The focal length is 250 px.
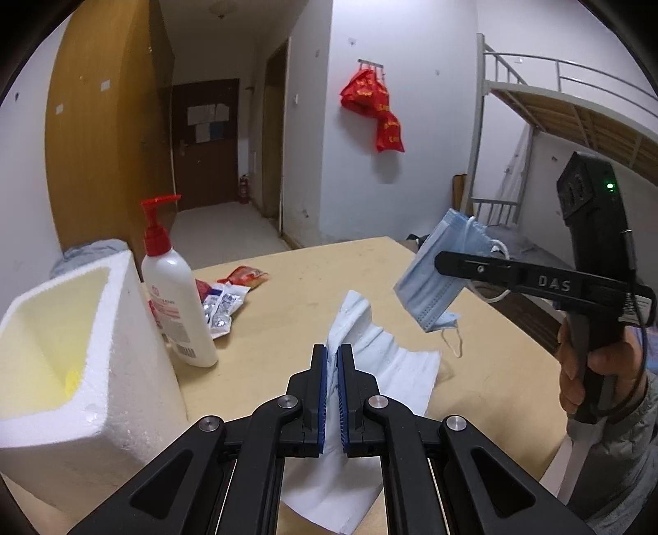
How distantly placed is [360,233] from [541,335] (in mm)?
1558

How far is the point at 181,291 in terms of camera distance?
0.697ft

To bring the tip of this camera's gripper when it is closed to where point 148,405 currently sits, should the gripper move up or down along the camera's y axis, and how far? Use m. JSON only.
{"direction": "down", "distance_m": 0.035}

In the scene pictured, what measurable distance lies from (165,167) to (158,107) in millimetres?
876

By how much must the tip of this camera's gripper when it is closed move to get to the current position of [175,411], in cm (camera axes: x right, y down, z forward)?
(-13.2, 7.1, 3.6)

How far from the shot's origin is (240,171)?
11.536 ft

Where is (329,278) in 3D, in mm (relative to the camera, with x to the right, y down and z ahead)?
(-3, -14, 463)

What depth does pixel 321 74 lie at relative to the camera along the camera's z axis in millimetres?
1197

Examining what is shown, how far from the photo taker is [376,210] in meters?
1.835

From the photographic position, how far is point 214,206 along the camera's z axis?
11.504 feet

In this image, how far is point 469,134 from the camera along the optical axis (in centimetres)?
183.0

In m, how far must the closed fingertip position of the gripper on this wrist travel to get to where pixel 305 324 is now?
0.228

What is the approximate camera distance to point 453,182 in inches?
80.95

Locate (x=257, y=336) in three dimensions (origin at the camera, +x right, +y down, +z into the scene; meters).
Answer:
(-0.098, 0.067, 0.327)

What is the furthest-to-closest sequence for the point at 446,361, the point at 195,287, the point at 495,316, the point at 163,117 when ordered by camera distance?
the point at 163,117 → the point at 495,316 → the point at 446,361 → the point at 195,287

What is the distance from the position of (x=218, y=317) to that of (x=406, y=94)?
1941mm

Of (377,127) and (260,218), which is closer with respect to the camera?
(377,127)

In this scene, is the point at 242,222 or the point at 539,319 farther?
the point at 242,222

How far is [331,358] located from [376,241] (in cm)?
53.8

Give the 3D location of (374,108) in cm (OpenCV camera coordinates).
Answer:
(27.0, -110.9, 128.0)

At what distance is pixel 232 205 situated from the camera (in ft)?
11.701

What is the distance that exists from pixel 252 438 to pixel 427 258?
180 mm

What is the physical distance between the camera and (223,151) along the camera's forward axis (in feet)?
10.547

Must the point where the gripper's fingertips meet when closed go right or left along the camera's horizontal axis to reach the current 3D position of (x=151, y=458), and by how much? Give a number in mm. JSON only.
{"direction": "left", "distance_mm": 88}

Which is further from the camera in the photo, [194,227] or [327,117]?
[194,227]

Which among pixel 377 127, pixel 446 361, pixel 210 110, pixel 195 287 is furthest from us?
pixel 210 110

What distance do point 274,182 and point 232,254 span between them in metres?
1.035
